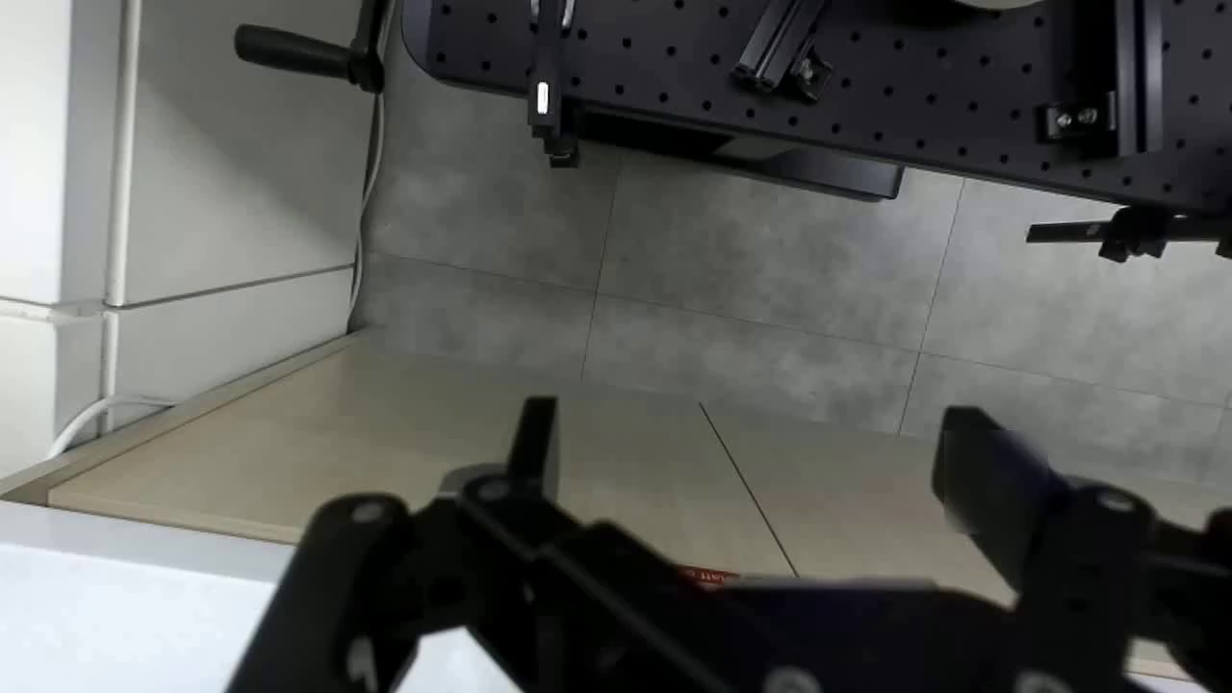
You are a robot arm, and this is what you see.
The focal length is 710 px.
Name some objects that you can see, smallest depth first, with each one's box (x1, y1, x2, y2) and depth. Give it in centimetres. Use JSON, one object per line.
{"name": "black clamp", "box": [527, 0, 579, 167], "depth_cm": 46.3}
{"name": "black metal bracket", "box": [732, 0, 833, 102], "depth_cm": 46.9}
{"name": "black metal bracket", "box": [1040, 0, 1164, 157], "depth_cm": 47.2}
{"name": "black perforated metal table", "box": [402, 0, 1232, 213], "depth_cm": 50.2}
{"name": "black metal bracket", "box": [234, 0, 391, 94], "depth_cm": 50.7}
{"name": "black metal bracket", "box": [1027, 207, 1232, 263], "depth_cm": 59.0}
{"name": "black clamp", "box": [1098, 207, 1173, 263], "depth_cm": 59.0}
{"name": "white cabinet", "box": [0, 0, 373, 474], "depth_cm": 64.1}

